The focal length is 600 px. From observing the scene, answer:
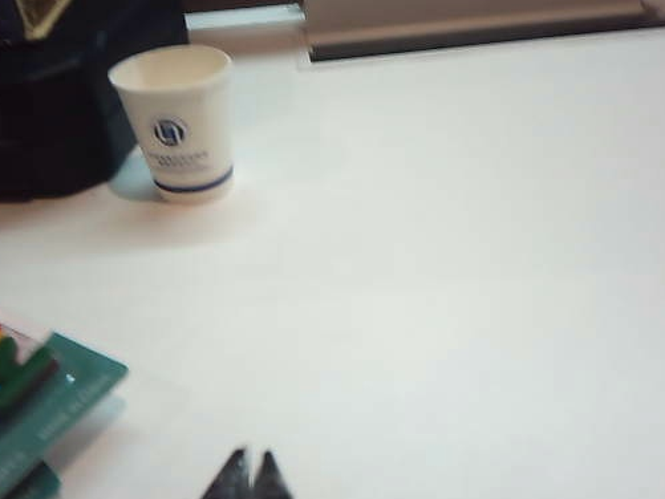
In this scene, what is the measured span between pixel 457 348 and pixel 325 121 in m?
0.259

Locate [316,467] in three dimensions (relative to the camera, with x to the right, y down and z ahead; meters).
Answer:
(-0.006, 0.087, 0.242)

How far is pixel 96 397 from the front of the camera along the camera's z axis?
0.242 metres

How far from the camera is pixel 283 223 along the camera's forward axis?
376mm

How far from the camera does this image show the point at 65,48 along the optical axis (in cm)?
39.6

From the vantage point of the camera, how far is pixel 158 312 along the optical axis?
31.8 cm

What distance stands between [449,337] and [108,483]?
16.3cm

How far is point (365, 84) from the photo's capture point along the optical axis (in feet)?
1.785

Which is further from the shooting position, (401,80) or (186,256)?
(401,80)

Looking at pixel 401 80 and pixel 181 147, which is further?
pixel 401 80

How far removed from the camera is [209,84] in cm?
34.7

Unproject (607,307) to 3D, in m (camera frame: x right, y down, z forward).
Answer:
(0.135, 0.028, 0.303)

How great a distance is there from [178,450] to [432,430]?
10.5 centimetres

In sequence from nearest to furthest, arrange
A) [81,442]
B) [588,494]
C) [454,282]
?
[588,494] < [81,442] < [454,282]

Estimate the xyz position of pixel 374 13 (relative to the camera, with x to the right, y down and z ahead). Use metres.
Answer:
(0.046, -0.256, 0.652)

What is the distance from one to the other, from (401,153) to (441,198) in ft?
0.218

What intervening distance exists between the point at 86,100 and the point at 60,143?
0.112 feet

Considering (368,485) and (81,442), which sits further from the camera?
(81,442)

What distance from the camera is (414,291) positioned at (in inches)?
12.60

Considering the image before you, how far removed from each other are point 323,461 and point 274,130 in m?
0.300

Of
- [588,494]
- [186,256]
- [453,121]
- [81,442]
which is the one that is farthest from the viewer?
[453,121]

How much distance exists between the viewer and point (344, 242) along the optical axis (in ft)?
1.173

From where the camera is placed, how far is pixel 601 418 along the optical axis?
254 mm
